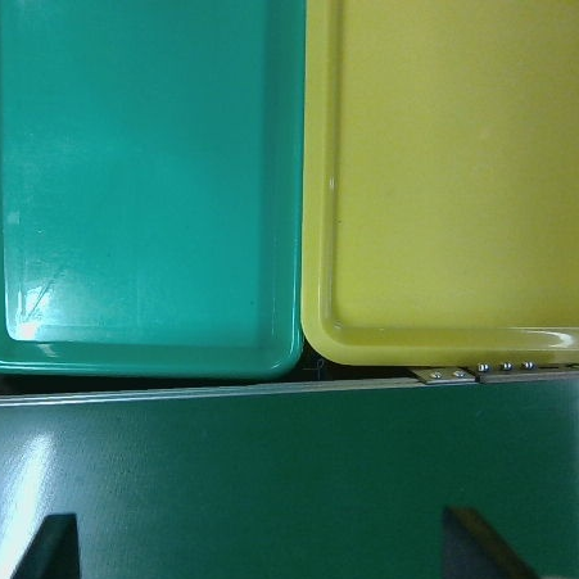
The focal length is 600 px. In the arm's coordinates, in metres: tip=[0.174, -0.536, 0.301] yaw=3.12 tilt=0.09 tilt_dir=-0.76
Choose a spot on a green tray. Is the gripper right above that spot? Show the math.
Green tray: pixel (134, 129)
Going straight down, the gripper lands at: (254, 366)
Gap right in the picture ≈ -0.088 m
Gap up in the picture ≈ 0.178 m
Picture right, in the arm's axes = (cos(yaw), sin(yaw)) = (cos(3.12), sin(3.12)) = (-1.000, 0.022)
Picture up, in the arm's axes = (-sin(yaw), cos(yaw)) = (-0.022, -1.000)
Move = gap right * picture right + gap up * picture up = -0.088 * (-1.000, 0.022) + 0.178 * (-0.022, -1.000) = (0.084, -0.180) m
Target = tip + move = (0.174, -0.536) + (0.084, -0.180) = (0.258, -0.716) m
Distance to move = sqrt(0.084^2 + (-0.180)^2) = 0.199 m
Lined up (within 0.02 m)? 0.199 >= 0.02, so no
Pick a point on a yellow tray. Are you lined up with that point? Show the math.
Yellow tray: pixel (461, 173)
Going straight down, the gripper lands at: (254, 366)
Gap right in the picture ≈ 0.153 m
Gap up in the picture ≈ 0.138 m
Picture right, in the arm's axes = (cos(yaw), sin(yaw)) = (cos(3.12), sin(3.12)) = (-1.000, 0.022)
Picture up, in the arm's axes = (-sin(yaw), cos(yaw)) = (-0.022, -1.000)
Move = gap right * picture right + gap up * picture up = 0.153 * (-1.000, 0.022) + 0.138 * (-0.022, -1.000) = (-0.156, -0.135) m
Target = tip + move = (0.174, -0.536) + (-0.156, -0.135) = (0.018, -0.671) m
Distance to move = sqrt((-0.156)^2 + (-0.135)^2) = 0.206 m
Lined up (within 0.02 m)? 0.206 >= 0.02, so no
